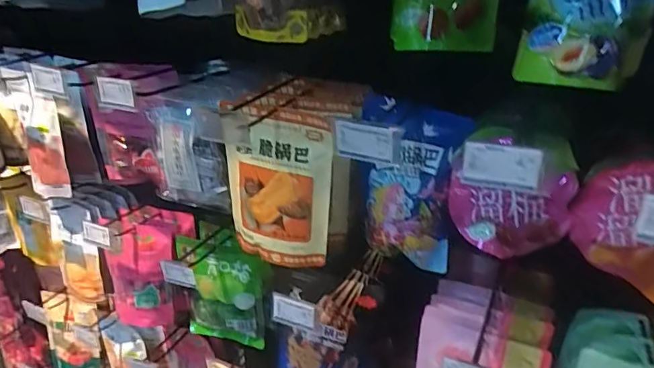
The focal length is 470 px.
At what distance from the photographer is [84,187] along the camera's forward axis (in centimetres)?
104.6

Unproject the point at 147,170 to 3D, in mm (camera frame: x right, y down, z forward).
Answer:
(-349, -25, 911)

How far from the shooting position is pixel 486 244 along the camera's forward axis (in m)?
0.626

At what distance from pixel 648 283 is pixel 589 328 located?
0.166 meters

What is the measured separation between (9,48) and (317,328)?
933 millimetres

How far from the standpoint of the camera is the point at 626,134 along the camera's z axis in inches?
25.00

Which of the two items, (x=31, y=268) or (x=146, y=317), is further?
(x=31, y=268)

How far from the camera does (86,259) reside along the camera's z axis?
105.1cm

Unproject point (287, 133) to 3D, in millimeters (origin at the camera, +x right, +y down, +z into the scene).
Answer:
(-60, -75, 708)

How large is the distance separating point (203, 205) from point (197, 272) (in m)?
0.135

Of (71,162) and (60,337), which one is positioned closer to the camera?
(71,162)

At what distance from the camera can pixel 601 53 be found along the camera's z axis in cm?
44.8

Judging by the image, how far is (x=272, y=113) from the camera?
70.9 centimetres

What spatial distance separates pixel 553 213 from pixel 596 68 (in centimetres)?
19.8

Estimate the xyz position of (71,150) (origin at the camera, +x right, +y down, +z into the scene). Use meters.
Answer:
(-0.561, -0.074, 1.031)

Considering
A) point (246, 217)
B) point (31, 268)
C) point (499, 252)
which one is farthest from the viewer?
point (31, 268)

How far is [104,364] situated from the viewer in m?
1.306

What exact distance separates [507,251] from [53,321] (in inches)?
46.38

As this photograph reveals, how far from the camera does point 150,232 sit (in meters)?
0.960

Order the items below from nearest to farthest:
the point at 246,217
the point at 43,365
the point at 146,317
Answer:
the point at 246,217, the point at 146,317, the point at 43,365

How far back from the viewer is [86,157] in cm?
102.4

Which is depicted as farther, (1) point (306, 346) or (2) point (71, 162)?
(2) point (71, 162)

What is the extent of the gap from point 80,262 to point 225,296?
388 mm
